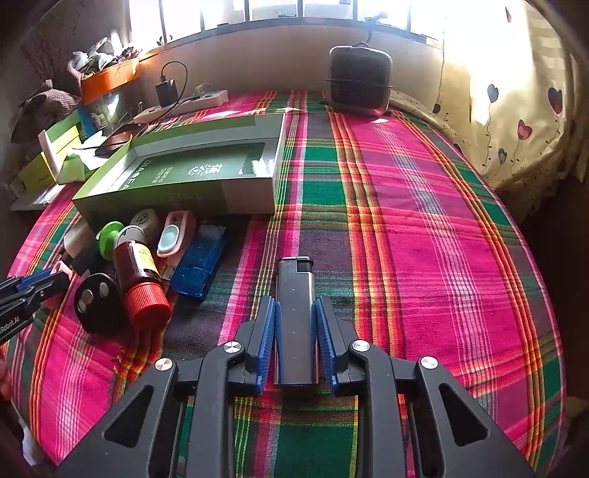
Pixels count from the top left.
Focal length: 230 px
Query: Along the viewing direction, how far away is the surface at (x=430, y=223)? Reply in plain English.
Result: About 17.0 cm from the camera.
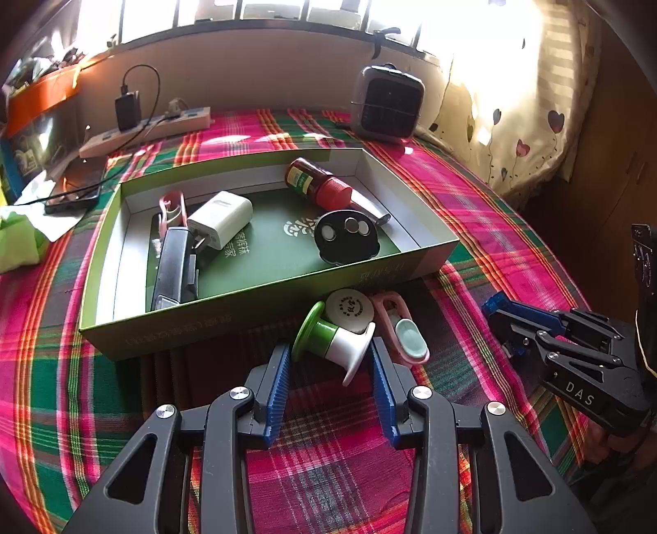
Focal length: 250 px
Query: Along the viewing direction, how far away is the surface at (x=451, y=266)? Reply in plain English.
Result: About 19.9 cm from the camera.
